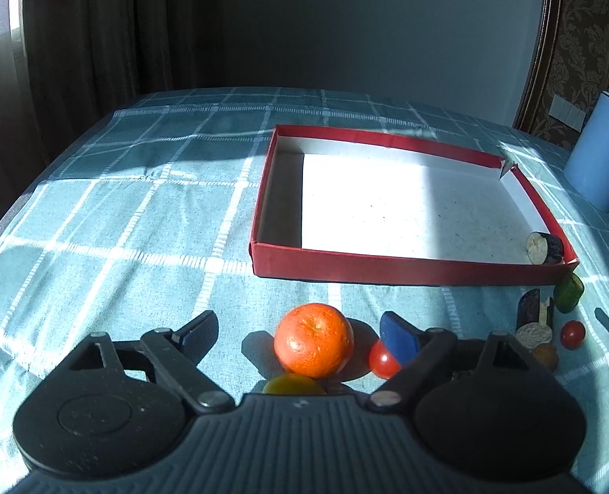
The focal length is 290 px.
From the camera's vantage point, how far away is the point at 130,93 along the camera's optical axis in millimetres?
658

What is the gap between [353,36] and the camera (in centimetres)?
88.1

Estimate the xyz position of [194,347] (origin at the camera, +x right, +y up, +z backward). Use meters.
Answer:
(-0.047, -0.043, -0.114)

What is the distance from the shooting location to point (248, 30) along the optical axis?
3.085 feet

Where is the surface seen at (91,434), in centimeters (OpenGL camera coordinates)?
(-4.3, -3.8, -3.8)

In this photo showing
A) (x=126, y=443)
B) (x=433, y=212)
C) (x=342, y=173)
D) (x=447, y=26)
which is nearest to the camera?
(x=126, y=443)

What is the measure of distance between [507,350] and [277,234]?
18.6 centimetres

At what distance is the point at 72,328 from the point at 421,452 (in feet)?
0.72

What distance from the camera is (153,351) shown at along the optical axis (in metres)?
0.08

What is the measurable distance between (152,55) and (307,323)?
3.133ft

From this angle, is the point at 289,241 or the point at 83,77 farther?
the point at 83,77

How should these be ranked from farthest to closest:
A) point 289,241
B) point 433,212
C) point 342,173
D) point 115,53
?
point 115,53
point 342,173
point 433,212
point 289,241

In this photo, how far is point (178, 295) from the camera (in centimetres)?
18.7

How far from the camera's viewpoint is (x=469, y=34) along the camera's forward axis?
72.1 cm

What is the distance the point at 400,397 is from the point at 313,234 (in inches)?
7.25

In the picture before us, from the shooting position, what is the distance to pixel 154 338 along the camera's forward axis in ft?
0.30

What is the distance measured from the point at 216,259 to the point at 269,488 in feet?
0.63

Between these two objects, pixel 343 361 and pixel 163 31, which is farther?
pixel 163 31

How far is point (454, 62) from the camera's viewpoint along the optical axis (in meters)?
0.82

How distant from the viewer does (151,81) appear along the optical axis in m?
0.73

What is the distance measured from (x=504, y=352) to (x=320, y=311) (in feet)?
0.33

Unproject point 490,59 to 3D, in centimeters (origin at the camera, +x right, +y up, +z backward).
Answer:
(68.5, 68.5, -74.9)
